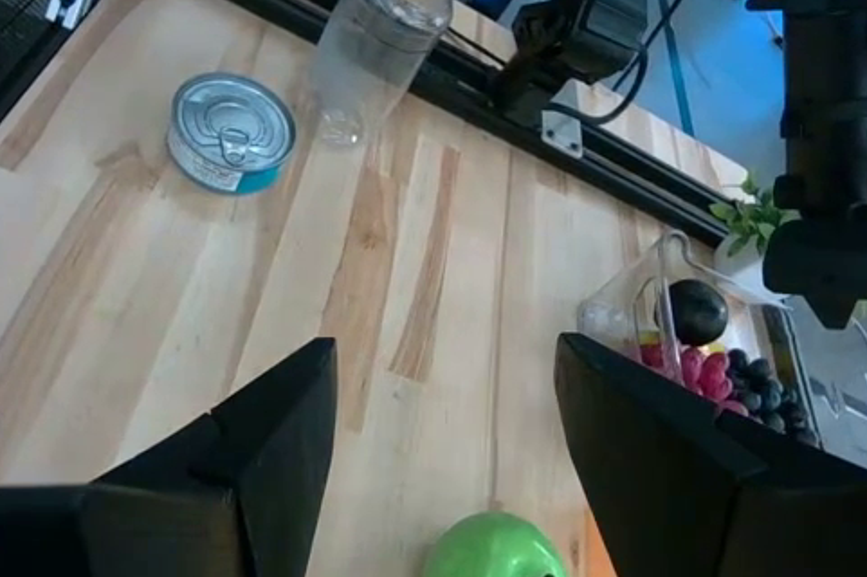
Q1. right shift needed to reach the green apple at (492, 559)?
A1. yes

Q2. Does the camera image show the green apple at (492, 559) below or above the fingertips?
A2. below

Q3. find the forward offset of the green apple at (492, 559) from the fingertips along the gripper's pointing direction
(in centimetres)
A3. 13.7 centimetres

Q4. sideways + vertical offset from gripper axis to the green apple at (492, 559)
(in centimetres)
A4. right: 3.5 centimetres, down: 19.5 centimetres

